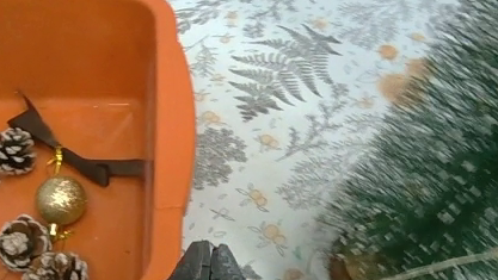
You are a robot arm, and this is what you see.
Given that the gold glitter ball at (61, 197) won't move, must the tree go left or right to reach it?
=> left
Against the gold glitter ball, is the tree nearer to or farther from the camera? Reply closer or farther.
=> closer
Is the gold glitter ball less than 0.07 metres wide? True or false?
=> true
